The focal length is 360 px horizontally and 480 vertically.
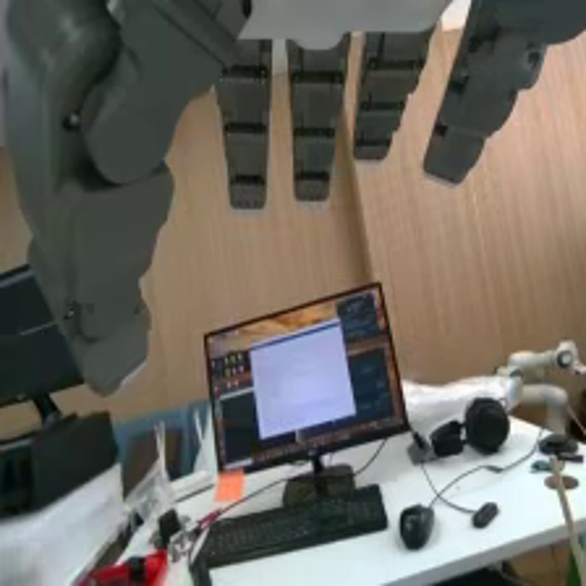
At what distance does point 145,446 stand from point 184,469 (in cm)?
27.3

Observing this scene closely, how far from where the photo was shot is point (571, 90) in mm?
2679

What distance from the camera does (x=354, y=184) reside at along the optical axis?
2.567m

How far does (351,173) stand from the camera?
8.988ft

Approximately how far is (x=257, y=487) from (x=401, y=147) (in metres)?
2.066

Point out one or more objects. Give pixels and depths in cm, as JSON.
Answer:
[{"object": "monitor", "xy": [304, 380], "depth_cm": 99.8}, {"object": "keyboard", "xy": [294, 527], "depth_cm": 80.6}]

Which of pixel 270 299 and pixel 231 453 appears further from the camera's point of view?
pixel 270 299

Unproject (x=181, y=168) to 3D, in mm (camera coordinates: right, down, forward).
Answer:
(-881, -710, 2739)

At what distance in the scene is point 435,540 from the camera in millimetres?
668

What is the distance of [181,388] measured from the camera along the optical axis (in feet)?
8.453

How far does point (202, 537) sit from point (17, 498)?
466 millimetres

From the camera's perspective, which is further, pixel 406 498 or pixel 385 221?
pixel 385 221

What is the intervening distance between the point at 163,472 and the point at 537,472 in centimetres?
99.0

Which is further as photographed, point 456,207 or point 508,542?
point 456,207

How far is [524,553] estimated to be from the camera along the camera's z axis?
61.8cm

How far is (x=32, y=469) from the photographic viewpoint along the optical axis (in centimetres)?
89.1

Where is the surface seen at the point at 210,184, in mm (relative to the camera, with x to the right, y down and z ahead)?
(-658, -618, 2735)

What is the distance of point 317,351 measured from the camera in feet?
3.302
